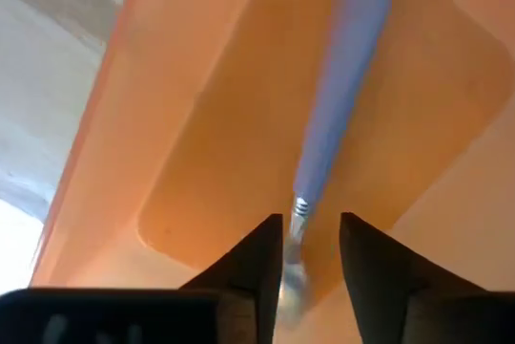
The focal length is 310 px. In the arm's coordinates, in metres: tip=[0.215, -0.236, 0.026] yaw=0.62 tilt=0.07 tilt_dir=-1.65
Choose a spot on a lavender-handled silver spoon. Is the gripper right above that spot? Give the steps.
Lavender-handled silver spoon: at (335, 115)
Going straight down, the gripper lands at: (313, 187)
Error right in the image ≈ 0.008 m
Error up in the image ≈ 0.032 m
Image right, in the arm's axes = (cos(yaw), sin(yaw)) = (cos(0.62), sin(0.62)) = (0.814, 0.581)
Image up, in the arm's axes = (-sin(yaw), cos(yaw)) = (-0.581, 0.814)
Move = error right × image right + error up × image up = 0.008 × (0.814, 0.581) + 0.032 × (-0.581, 0.814) = (-0.012, 0.031) m
New position = tip + move = (0.215, -0.236) + (-0.012, 0.031) = (0.203, -0.205) m
Length of the move = √((-0.012)² + 0.031²) = 0.033 m
Lined up (within 0.02 m)? 0.033 ≥ 0.02, so no
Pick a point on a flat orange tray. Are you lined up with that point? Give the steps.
Flat orange tray: at (438, 134)
Going straight down, the gripper lands at: (313, 187)
Error right in the image ≈ 0.052 m
Error up in the image ≈ 0.024 m
Image right, in the arm's axes = (cos(yaw), sin(yaw)) = (cos(0.62), sin(0.62)) = (0.814, 0.581)
Image up, in the arm's axes = (-sin(yaw), cos(yaw)) = (-0.581, 0.814)
Move = error right × image right + error up × image up = 0.052 × (0.814, 0.581) + 0.024 × (-0.581, 0.814) = (0.028, 0.050) m
New position = tip + move = (0.215, -0.236) + (0.028, 0.050) = (0.243, -0.186) m
Length of the move = √(0.028² + 0.050²) = 0.057 m
Lined up (within 0.02 m)? 0.057 ≥ 0.02, so no
